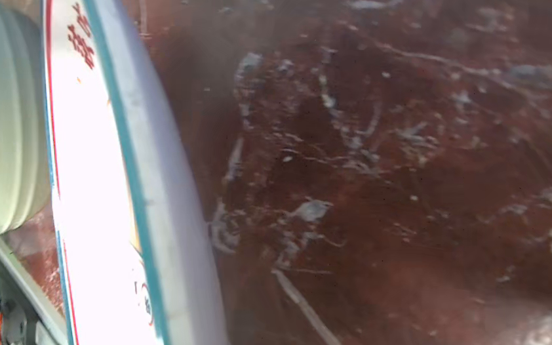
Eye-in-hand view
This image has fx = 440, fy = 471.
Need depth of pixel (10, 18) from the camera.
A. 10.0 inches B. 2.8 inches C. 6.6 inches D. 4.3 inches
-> A
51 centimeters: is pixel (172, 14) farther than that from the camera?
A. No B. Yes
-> A
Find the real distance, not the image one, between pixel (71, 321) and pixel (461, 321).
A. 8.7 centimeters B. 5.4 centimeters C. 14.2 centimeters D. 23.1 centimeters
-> C
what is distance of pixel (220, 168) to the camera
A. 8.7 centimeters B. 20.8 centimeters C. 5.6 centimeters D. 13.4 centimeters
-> B
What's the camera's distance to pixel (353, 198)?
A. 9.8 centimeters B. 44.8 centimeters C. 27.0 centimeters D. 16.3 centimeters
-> D
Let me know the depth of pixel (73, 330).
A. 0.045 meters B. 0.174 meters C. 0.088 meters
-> B
